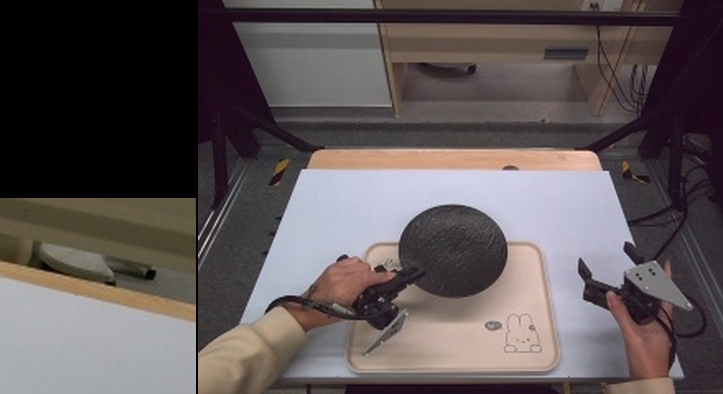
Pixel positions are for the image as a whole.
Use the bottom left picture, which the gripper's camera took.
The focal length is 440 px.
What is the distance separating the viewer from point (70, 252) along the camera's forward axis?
209.3 cm

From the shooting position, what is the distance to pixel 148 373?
1.098ft

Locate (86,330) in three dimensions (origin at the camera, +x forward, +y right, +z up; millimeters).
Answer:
(376, -10, -31)

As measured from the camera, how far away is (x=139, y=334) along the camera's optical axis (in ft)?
1.272

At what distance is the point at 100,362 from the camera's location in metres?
0.336

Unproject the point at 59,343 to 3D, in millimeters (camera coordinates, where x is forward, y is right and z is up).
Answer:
(351, -32, -38)

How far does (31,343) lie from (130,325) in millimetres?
102

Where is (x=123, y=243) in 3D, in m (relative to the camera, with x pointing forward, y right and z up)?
(1.476, 0.077, 0.174)

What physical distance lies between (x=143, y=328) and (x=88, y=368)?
9.2 cm

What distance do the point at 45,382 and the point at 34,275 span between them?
0.791 ft

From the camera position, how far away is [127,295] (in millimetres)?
512

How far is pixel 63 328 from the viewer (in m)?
0.373

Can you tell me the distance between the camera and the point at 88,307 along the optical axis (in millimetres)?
421

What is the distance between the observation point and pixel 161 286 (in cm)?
215.6

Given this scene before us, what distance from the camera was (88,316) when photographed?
0.403m

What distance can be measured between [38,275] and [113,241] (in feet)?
3.214
